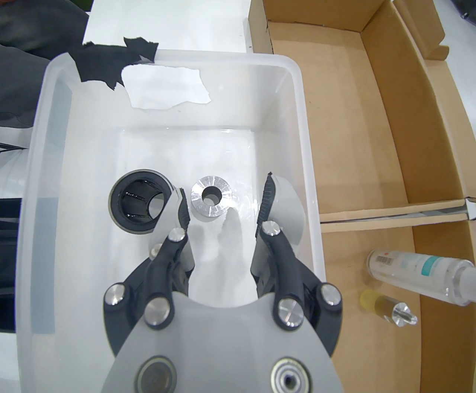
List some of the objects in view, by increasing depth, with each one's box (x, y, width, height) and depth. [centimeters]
black tape: [68, 37, 90, 53], 13.3 cm
silver metal ring: [108, 169, 67, 65], 14.2 cm
white paper piece: [122, 64, 89, 45], 15.8 cm
clear plastic bin: [16, 50, 309, 343], 17.6 cm
silver metal ring: [191, 176, 41, 41], 17.8 cm
white paper piece: [83, 0, 167, 52], 26.3 cm

